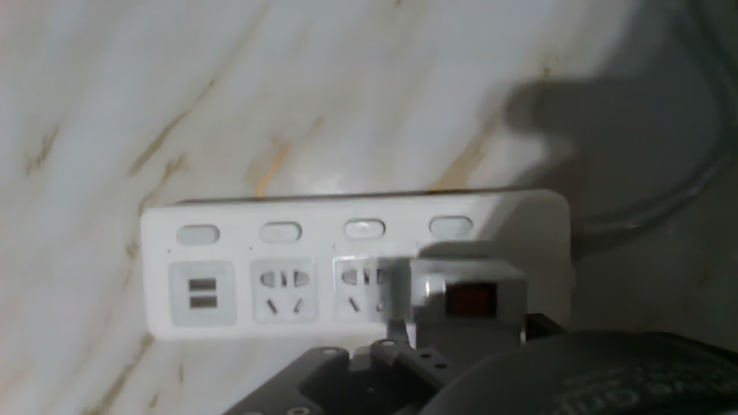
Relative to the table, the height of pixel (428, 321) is 4.1 in.
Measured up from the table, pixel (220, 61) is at 0.0 in.
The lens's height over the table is 11.2 in.
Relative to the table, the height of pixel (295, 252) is 1.3 in.
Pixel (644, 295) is 0.0 in above the table.
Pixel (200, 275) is 1.3 in above the table.
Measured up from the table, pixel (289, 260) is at 1.3 in.
